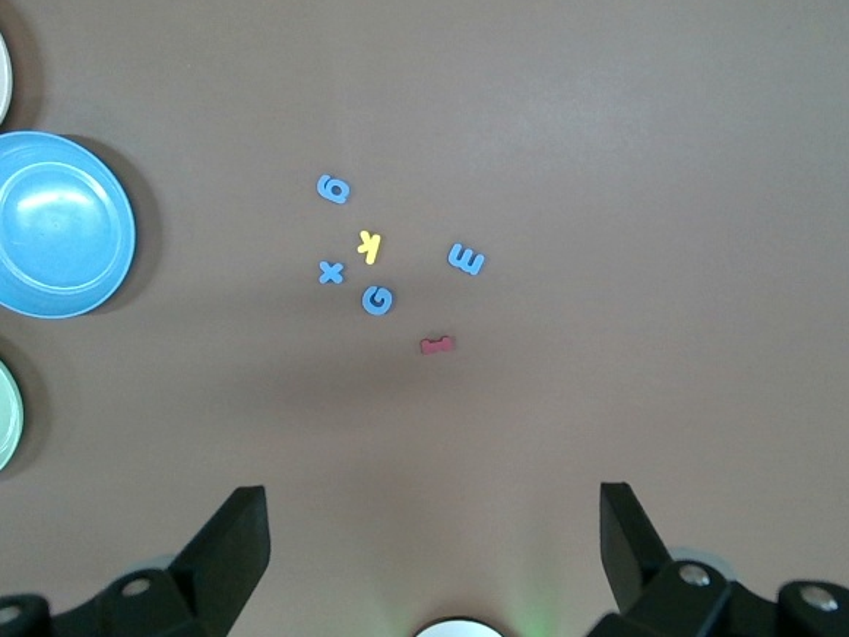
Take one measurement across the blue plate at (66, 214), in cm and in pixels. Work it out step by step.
Real size ≈ 18.8 cm
Edge pixels: (67, 140), (67, 316)
Size in pixels = 316 - 140 = 176 px
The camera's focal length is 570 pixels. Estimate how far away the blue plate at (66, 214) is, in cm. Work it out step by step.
Distance from the camera = focal length × real size / size in pixels = 570 × 18.8 / 176 = 60.9 cm
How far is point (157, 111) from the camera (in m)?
0.597
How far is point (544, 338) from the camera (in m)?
0.640
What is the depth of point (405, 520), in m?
0.683
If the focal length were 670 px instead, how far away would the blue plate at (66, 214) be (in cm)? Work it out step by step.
Distance from the camera = focal length × real size / size in pixels = 670 × 18.8 / 176 = 71.6 cm
